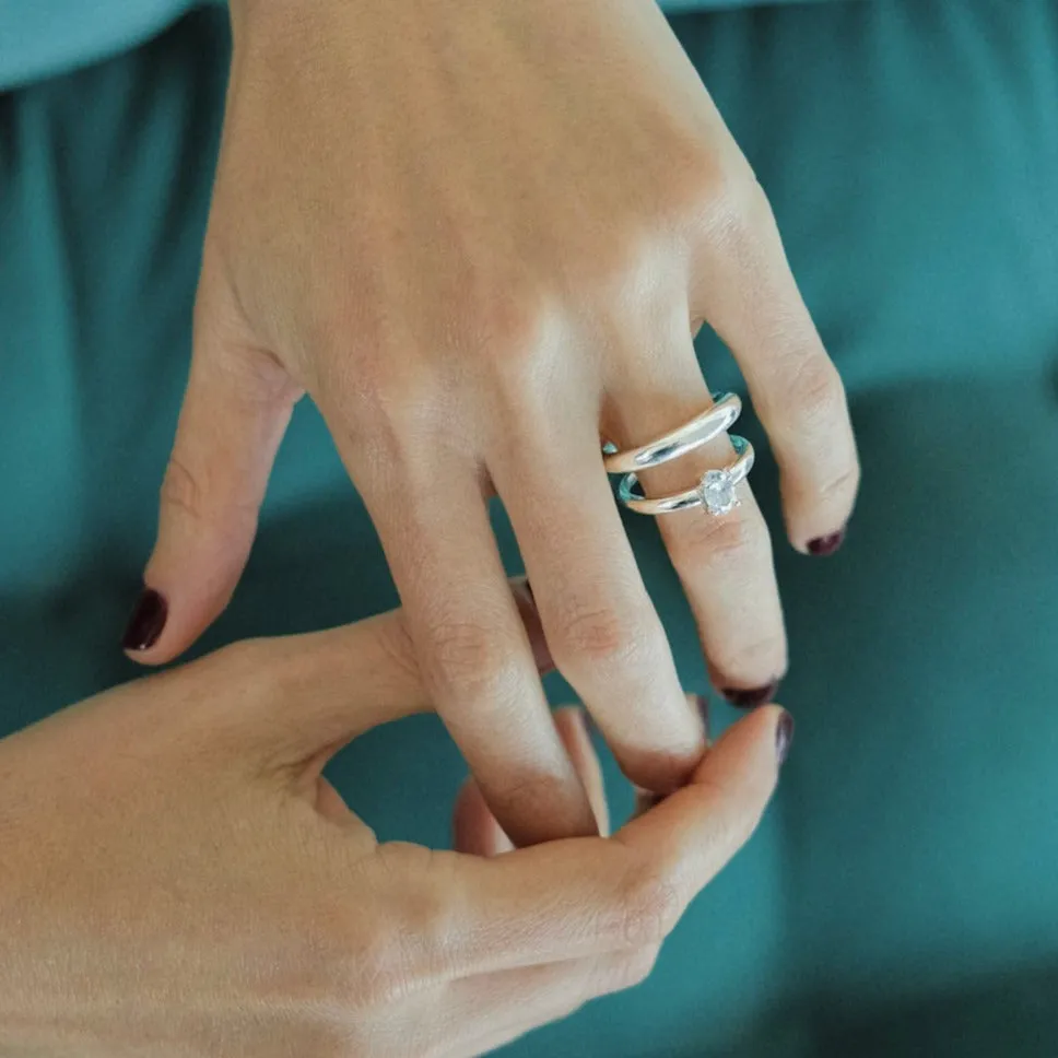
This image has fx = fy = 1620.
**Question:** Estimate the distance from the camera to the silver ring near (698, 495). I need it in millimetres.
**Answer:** 248

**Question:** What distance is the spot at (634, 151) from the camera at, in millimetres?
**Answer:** 246

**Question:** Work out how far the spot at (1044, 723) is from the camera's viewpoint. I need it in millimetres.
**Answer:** 277

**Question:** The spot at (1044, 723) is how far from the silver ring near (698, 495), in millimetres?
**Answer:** 78

